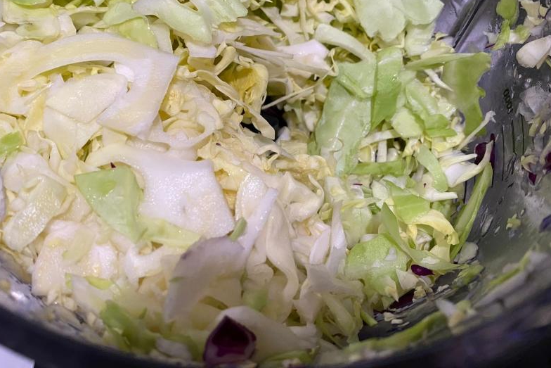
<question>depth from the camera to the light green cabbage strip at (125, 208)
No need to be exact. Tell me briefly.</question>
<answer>0.24 m from the camera.</answer>
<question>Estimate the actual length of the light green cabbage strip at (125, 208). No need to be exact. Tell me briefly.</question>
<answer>0.04 m end to end.</answer>
